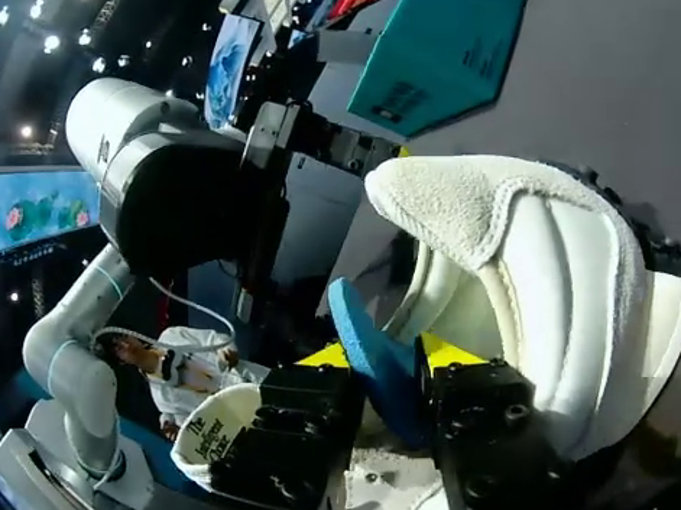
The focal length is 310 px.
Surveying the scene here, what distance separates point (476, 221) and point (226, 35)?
690.9 cm

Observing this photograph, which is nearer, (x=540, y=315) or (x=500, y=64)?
(x=540, y=315)

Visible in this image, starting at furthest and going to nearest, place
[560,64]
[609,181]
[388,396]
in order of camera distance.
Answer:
1. [560,64]
2. [609,181]
3. [388,396]

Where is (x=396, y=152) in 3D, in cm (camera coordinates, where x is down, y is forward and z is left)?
(-4.5, 12.6, -2.4)

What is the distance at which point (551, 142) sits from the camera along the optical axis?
0.170 meters

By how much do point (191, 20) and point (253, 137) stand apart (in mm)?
6598

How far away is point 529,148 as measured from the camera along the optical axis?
19.5cm

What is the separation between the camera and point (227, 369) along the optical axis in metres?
1.307

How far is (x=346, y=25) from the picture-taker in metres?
2.144

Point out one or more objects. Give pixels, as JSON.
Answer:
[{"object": "insole", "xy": [353, 315]}]

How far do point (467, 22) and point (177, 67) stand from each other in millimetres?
6422

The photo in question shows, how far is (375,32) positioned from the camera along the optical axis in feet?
7.118

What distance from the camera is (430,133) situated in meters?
0.467

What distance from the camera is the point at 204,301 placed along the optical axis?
2.655 m

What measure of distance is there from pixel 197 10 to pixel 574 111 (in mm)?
6731

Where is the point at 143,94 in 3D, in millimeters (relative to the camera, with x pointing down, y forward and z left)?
(-114, 176, 158)

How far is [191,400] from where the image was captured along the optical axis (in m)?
1.249

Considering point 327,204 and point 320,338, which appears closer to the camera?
point 320,338
